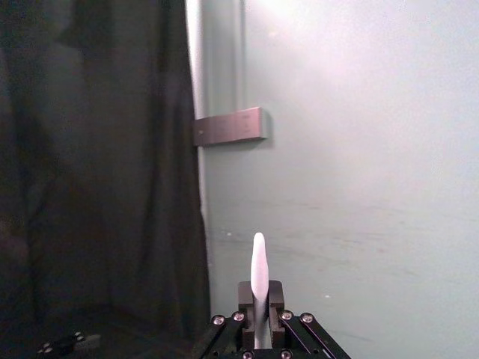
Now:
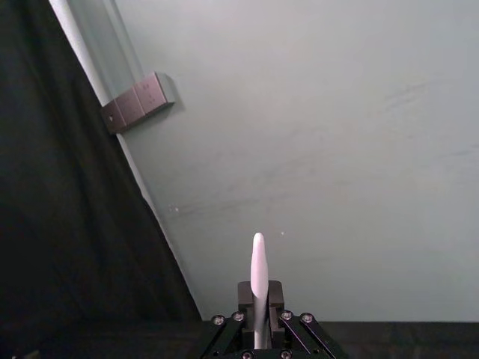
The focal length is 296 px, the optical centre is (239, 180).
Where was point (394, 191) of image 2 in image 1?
[463, 301]
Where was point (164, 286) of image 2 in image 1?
[190, 302]
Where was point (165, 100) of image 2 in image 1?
[259, 134]
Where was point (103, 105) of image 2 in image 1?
[197, 118]
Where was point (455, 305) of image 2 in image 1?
out of view
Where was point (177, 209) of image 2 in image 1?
[229, 234]
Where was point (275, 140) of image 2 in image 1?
[353, 207]
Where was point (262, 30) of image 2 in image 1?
[377, 105]
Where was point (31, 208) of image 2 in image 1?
[107, 188]
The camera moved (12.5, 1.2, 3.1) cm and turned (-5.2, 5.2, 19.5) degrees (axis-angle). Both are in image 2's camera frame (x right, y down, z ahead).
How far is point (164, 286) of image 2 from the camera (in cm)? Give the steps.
In image 1: (190, 302)
Lens distortion: small
With the camera's turn undone = (190, 302) rotated by (5.2, -5.2, -19.5) degrees = (203, 287)
Disparity in x = 203 − 164 = 39 px
Pixels from centre = 203 − 239 = -36 px
Depth = (focal length × move right − pixels from centre × move ahead) / disparity = (296 × 12.5 − (-36) × 3.1) / 39 = (3700 − (-111.6)) / 39 = 3811.6 / 39 = 97.7 cm
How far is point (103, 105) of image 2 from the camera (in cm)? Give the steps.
In image 1: (197, 118)
Lens distortion: small
With the camera's turn undone = (197, 118) rotated by (5.2, -5.2, -19.5) degrees = (145, 111)
Disparity in x = 145 − 103 = 42 px
Pixels from centre = 145 − 239 = -94 px
Depth = (focal length × move right − pixels from centre × move ahead) / disparity = (296 × 12.5 − (-94) × 3.1) / 42 = (3700 − (-291.4)) / 42 = 3991.4 / 42 = 95.0 cm
